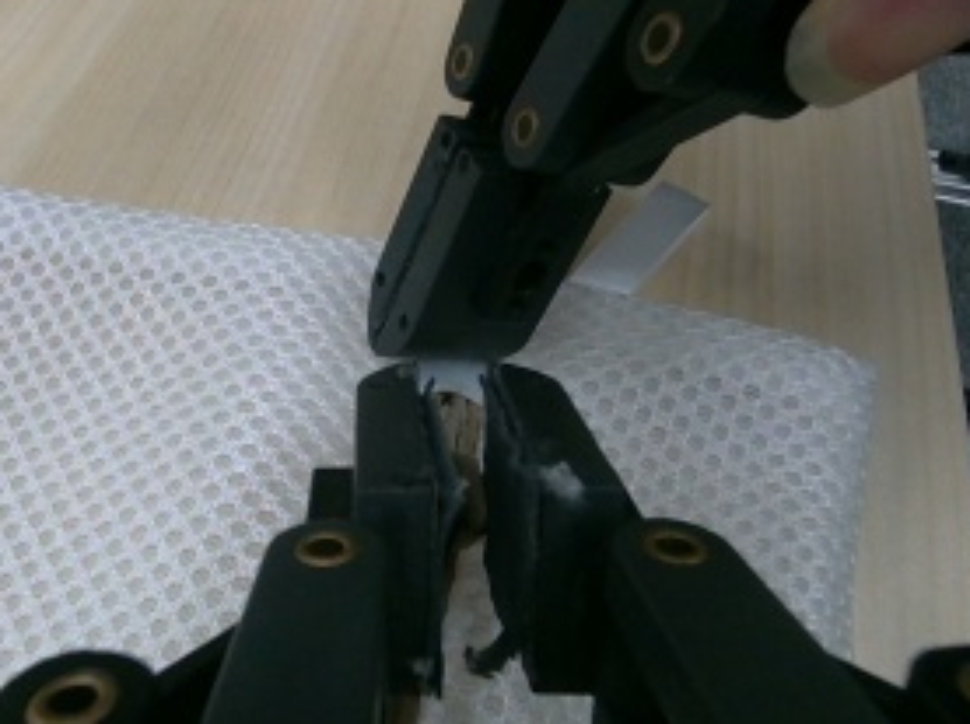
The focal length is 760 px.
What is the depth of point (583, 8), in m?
0.086
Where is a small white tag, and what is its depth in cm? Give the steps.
Pixel: (632, 253)
Opposite edges: (595, 289), (689, 195)
Size in the image = sqrt((689 - 595)^2 + (289 - 195)^2) = 133 px
Real size ≈ 2.5 cm
Distance = focal length * real size / size in the image = 760 * 2.5 / 133 = 14.3 cm
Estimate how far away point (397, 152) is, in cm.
16.9
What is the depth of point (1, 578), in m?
0.115
